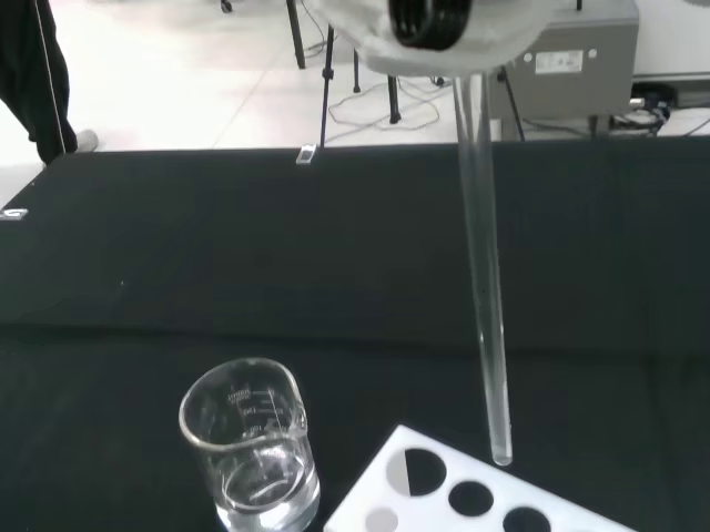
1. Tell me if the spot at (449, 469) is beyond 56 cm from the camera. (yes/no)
No
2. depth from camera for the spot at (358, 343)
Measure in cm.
56.0 cm
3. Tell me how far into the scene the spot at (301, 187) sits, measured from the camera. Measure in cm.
78.1 cm
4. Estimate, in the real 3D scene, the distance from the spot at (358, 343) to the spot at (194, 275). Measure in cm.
20.0 cm
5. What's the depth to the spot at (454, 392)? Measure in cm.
50.5 cm
